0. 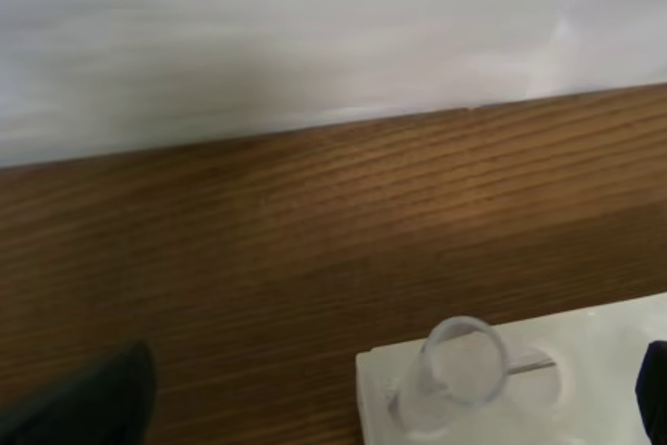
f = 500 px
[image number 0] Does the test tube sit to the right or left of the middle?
right
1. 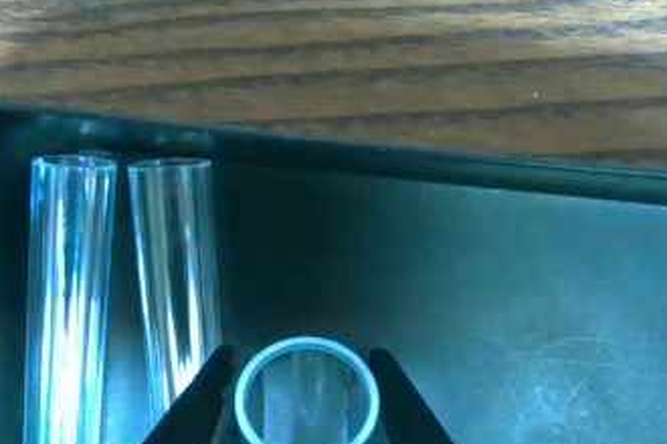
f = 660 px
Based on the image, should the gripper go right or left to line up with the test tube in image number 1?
left
